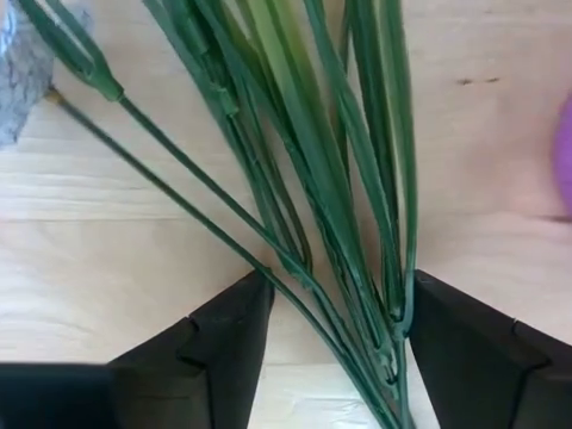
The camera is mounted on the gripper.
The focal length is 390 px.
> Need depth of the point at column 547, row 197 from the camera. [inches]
Roughly 3.9 inches.
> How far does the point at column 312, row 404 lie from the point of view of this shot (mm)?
Roughly 113 millimeters.
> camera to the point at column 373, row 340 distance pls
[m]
Roughly 0.105 meters.
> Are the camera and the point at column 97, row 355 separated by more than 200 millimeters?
No.
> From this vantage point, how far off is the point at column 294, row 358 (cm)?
Roughly 10.9 centimeters.
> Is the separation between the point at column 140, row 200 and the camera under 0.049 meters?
No.
